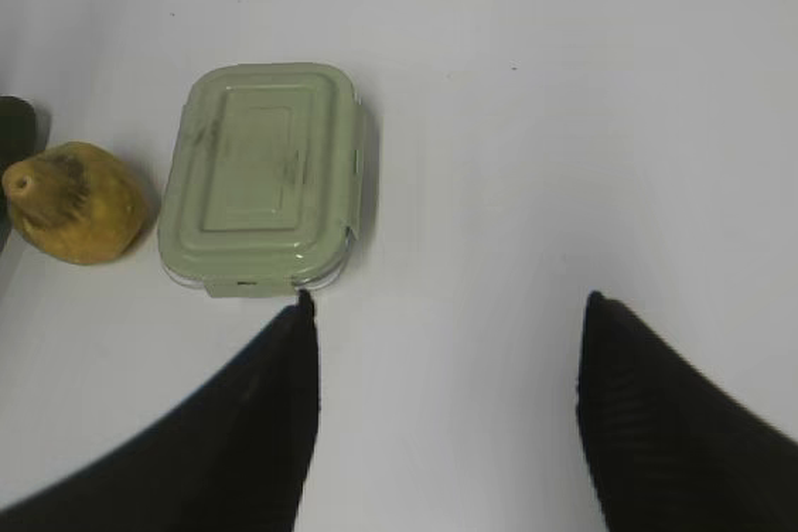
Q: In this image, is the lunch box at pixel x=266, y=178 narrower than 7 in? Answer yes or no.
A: Yes
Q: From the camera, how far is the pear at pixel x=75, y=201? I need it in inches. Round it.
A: 15 in
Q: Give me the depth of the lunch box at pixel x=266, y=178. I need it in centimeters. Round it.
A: 38 cm
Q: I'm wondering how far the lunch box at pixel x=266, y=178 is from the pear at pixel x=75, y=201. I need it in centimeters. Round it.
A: 10 cm
